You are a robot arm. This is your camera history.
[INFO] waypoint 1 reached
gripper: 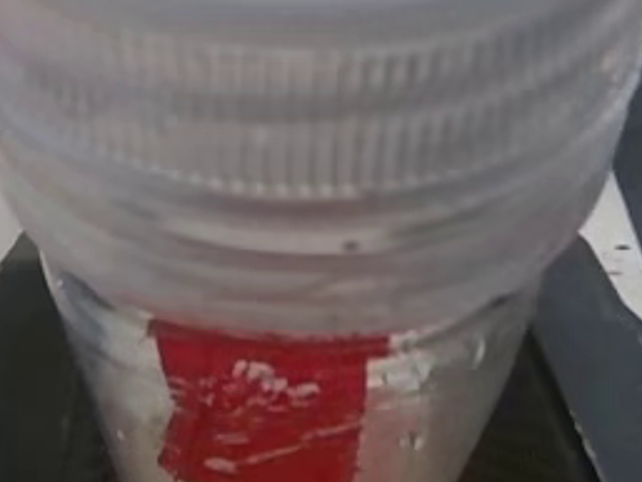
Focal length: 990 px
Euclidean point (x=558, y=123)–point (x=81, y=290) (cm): 3
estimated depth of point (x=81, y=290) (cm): 6
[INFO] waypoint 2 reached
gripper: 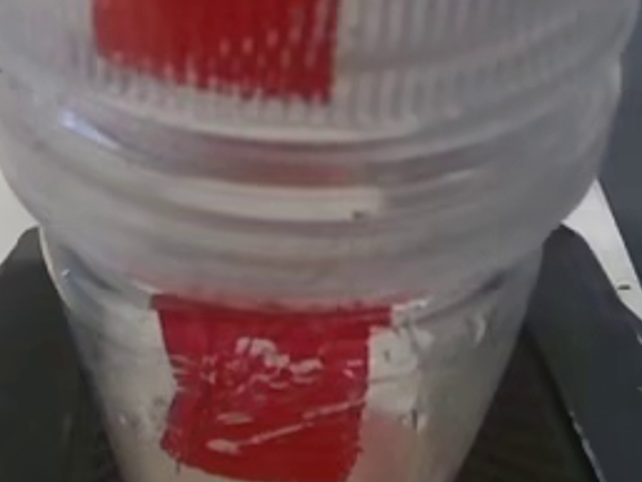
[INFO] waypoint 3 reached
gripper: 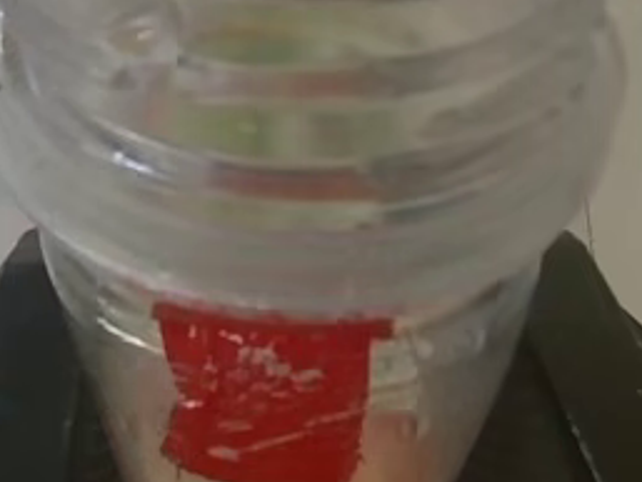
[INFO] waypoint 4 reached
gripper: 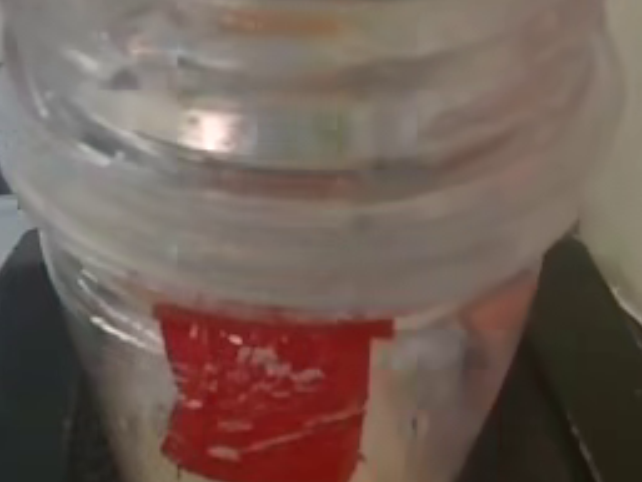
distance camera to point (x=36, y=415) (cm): 6
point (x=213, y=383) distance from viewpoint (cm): 6
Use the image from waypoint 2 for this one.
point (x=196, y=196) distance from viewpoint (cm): 5
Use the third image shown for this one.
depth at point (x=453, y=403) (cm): 7
